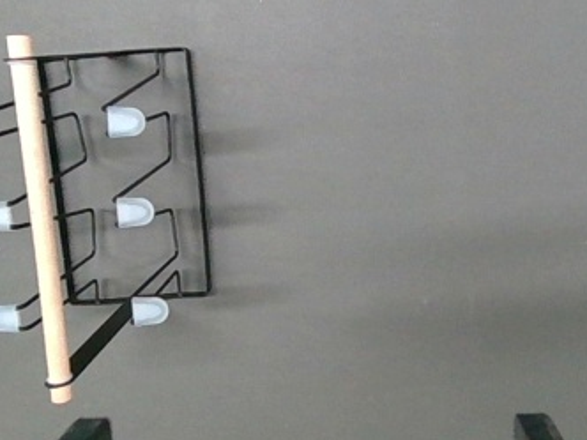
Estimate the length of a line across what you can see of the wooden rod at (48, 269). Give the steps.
True size ≈ 23.3 cm
Endpoints: (20, 36), (64, 401)
Apparent size = √((64 − 20)² + (401 − 36)²) = 368 px
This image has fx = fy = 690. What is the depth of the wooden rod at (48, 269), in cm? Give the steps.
Distance = focal length × true size / apparent size = 690 × 23.3 / 368 = 43.7 cm
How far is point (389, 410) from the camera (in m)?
0.662
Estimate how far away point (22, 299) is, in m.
0.642
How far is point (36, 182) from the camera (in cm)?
42.3
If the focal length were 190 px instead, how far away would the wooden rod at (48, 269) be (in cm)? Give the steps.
Distance = focal length × true size / apparent size = 190 × 23.3 / 368 = 12.0 cm
